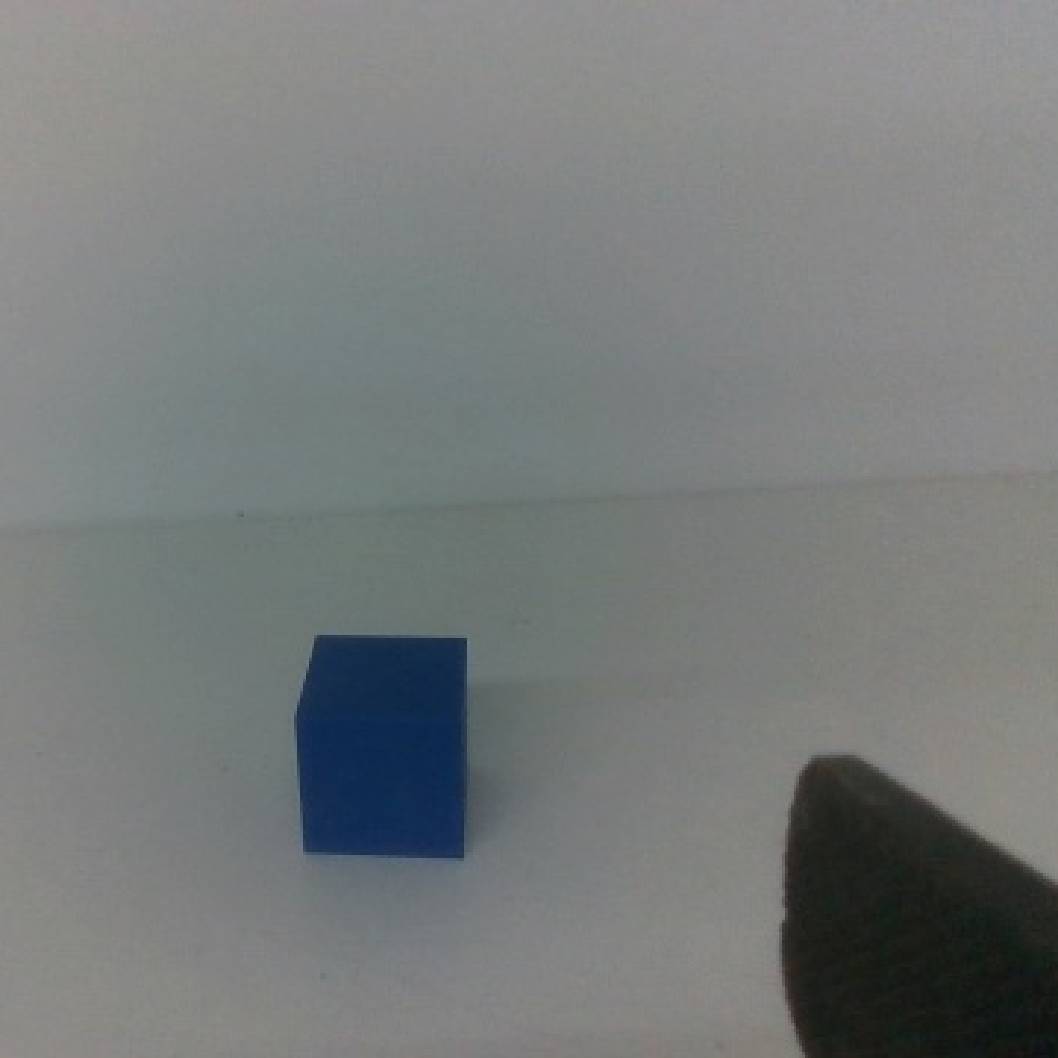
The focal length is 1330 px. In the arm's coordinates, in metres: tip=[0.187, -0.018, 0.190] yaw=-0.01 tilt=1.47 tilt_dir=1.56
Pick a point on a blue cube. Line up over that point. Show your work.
Blue cube: pixel (383, 747)
Where the gripper would land: below the image
Offset right in the image: about 0.009 m
Offset up in the image: about 0.232 m
Image right, in the arm's axes = (cos(yaw), sin(yaw)) = (cos(-0.01), sin(-0.01)) = (1.000, -0.010)
Image up, in the arm's axes = (-sin(yaw), cos(yaw)) = (0.010, 1.000)
Move = offset right * image right + offset up * image up = 0.009 * (1.000, -0.010) + 0.232 * (0.010, 1.000) = (0.011, 0.232) m
New position = tip + move = (0.187, -0.018) + (0.011, 0.232) = (0.198, 0.214) m
Distance to move = sqrt(0.011^2 + 0.232^2) = 0.232 m
Lined up before the move (within 0.02 m)? 0.232 >= 0.02, so no
